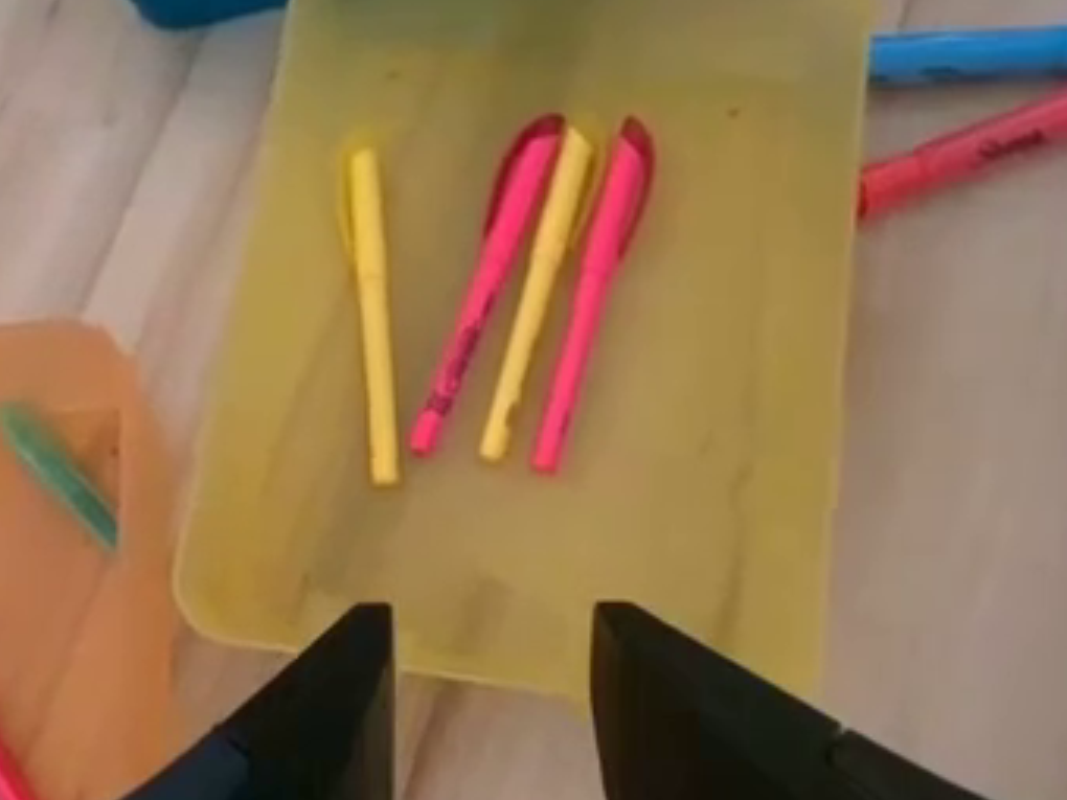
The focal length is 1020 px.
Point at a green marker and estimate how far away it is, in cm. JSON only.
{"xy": [39, 453], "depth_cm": 37.2}
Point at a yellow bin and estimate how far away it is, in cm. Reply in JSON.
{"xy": [484, 17], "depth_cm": 40.0}
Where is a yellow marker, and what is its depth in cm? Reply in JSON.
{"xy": [575, 152], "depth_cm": 37.4}
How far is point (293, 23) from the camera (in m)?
0.363
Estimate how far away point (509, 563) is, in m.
0.359
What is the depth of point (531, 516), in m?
0.361
